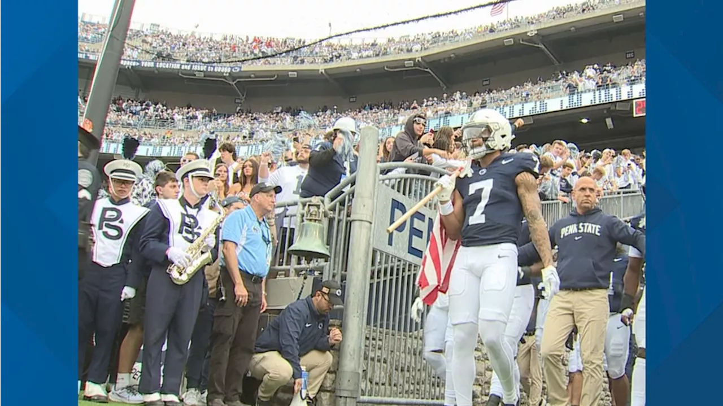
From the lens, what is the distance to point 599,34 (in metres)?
29.7

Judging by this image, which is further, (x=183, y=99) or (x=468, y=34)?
(x=183, y=99)

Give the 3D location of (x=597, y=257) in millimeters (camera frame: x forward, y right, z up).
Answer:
(6117, 1869, -433)

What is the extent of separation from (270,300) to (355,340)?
1340 millimetres

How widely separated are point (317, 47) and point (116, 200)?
116 ft

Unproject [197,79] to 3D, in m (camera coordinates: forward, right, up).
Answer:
(39.81, -8.41, 6.33)

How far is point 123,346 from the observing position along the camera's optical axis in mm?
5926

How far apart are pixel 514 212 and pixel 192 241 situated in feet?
8.01

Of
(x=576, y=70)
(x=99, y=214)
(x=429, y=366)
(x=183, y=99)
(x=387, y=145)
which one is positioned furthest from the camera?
(x=183, y=99)

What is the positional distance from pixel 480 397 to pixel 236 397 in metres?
2.82

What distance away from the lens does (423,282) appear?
586 cm

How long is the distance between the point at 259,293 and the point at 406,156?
2.68m

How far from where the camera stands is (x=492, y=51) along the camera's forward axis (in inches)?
1286

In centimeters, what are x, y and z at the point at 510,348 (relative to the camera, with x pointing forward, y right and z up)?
(529, 102, -99)

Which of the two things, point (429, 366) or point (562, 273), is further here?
point (429, 366)

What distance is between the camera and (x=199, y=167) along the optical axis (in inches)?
240

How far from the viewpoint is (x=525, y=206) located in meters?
5.36

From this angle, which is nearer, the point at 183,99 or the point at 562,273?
the point at 562,273

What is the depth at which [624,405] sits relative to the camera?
6539 mm

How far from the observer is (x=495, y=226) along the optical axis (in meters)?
5.26

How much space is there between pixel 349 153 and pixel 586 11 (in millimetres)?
23397

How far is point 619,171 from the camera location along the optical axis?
14820 millimetres

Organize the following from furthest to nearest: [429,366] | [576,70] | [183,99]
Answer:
[183,99]
[576,70]
[429,366]
